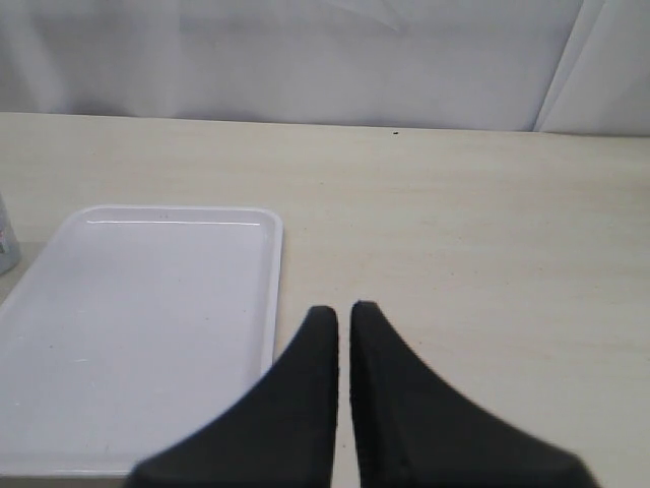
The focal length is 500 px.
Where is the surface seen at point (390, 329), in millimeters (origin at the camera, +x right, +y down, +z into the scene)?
(13, 21, 100)

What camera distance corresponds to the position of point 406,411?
6.9 centimetres

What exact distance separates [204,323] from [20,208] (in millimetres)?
234

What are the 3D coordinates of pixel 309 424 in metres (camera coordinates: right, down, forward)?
(-0.002, 0.026, 0.066)

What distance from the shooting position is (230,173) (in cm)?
51.9

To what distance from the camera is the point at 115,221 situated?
44.3cm

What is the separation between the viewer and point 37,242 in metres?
0.414

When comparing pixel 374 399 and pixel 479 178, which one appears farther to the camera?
pixel 479 178

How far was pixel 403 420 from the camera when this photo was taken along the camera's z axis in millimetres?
66

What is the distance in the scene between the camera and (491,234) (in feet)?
1.442

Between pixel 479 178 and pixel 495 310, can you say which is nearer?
pixel 495 310

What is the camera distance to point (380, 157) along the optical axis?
560 mm

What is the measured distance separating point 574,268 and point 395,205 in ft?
0.522

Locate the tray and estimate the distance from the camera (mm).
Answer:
(142, 325), 344 mm

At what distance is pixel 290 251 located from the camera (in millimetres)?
411

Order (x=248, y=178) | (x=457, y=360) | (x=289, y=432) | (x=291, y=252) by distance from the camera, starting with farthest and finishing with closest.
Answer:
(x=248, y=178) → (x=291, y=252) → (x=457, y=360) → (x=289, y=432)

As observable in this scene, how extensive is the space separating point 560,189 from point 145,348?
1.362 ft

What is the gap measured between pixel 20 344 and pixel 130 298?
72mm
